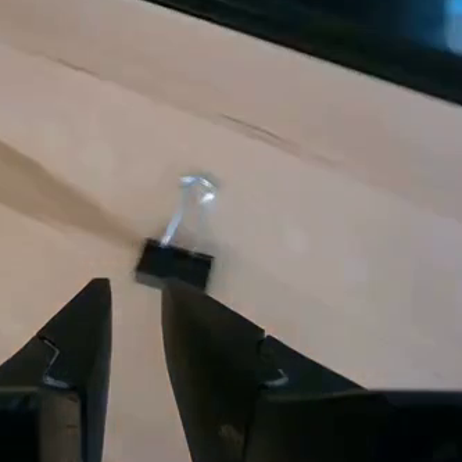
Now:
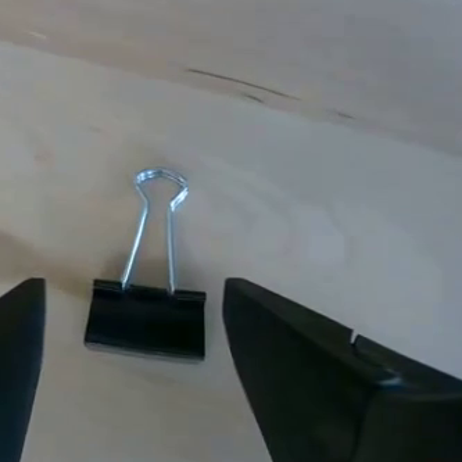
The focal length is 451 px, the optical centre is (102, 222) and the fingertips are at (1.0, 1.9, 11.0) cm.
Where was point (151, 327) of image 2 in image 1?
[176, 270]
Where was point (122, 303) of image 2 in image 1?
[161, 255]
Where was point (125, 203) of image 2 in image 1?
[172, 194]
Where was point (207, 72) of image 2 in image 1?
[235, 119]
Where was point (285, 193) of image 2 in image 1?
[277, 203]
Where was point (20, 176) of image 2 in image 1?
[108, 168]
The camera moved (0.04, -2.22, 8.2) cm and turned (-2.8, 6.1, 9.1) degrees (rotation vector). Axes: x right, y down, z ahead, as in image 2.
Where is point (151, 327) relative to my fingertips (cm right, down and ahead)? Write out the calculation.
In image 1: (176, 270)
Lens distortion: small
Corrected for the turn = (176, 270) rotated by (2.8, -6.1, -9.1) degrees = (132, 239)
Disparity in y = 239 - 327 = -88 px
Pixels from centre = 239 - 222 = 17 px
Depth = (focal length * move down - pixels from centre * move ahead) / disparity = (451 * (-2.22) - 17 * 8.2) / (-88) = (-1001.22 - 139.4) / (-88) = -1140.62 / (-88) = 13.0 cm
Right of the camera = (x - centre x) * depth / focal length = (151 - 102) * 13.0 / 451 = 1.4 cm
Down from the camera = (y - centre y) * depth / focal length = (327 - 222) * 13.0 / 451 = 3.0 cm
Offset = (right, down, depth) - fingertips = (1.4, 3.0, 13.0) - (1.0, 1.9, 11.0) = (0.4, 1.1, 2.0) cm
Between the fingers? no
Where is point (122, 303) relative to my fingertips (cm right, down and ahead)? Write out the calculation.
In image 1: (161, 255)
Lens distortion: small
Corrected for the turn = (161, 255) rotated by (2.8, -6.1, -9.1) degrees = (115, 227)
Disparity in y = 227 - 303 = -76 px
Pixels from centre = 227 - 222 = 5 px
Depth = (focal length * move down - pixels from centre * move ahead) / disparity = (451 * (-2.22) - 5 * 8.2) / (-76) = (-1001.22 - 41) / (-76) = -1042.22 / (-76) = 13.7 cm
Right of the camera = (x - centre x) * depth / focal length = (122 - 102) * 13.7 / 451 = 0.6 cm
Down from the camera = (y - centre y) * depth / focal length = (303 - 222) * 13.7 / 451 = 2.5 cm
Offset = (right, down, depth) - fingertips = (0.6, 2.5, 13.7) - (1.0, 1.9, 11.0) = (-0.4, 0.6, 2.7) cm
Between the fingers? no
